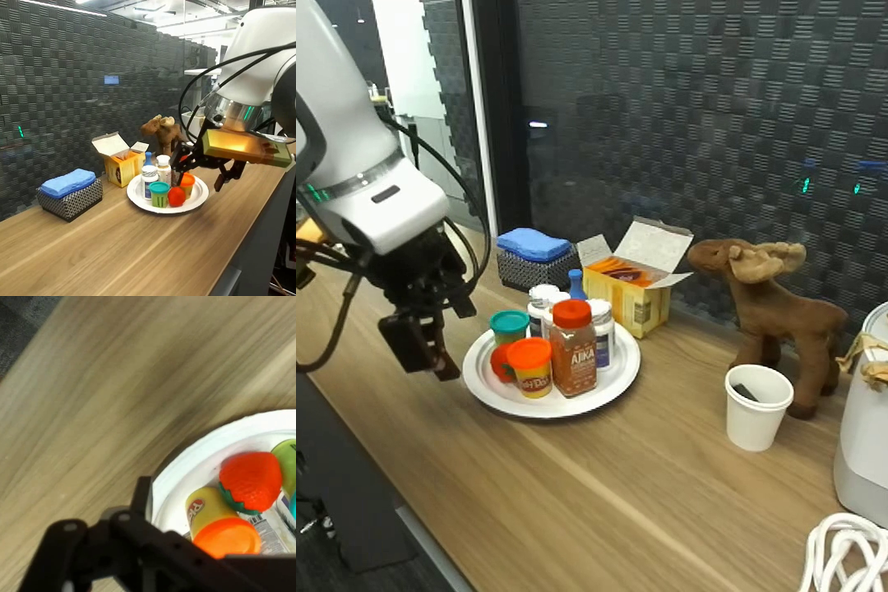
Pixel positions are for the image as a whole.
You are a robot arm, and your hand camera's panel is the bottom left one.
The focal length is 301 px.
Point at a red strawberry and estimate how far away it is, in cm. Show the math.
Position in the image: (251, 477)
Opposite edges: (250, 451), (250, 514)
Span in the image = 514 - 451 = 63 px
Real span ≈ 4.8 cm
Depth = focal length * real span / span in the image = 301 * 4.8 / 63 = 22.9 cm
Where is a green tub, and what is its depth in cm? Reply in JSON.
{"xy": [295, 462], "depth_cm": 22.2}
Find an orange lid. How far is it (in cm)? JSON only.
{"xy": [229, 538], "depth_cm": 21.3}
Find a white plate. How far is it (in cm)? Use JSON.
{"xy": [270, 420], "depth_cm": 21.3}
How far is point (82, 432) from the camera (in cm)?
20.5
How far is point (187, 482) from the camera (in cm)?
24.6
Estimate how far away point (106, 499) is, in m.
0.24
